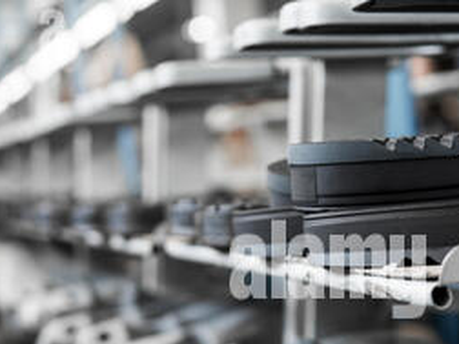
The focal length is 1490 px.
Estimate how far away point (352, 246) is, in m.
0.856
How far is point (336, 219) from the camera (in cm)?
85.6
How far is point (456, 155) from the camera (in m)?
0.854
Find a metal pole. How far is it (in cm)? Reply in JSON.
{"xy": [305, 131], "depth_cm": 119.9}
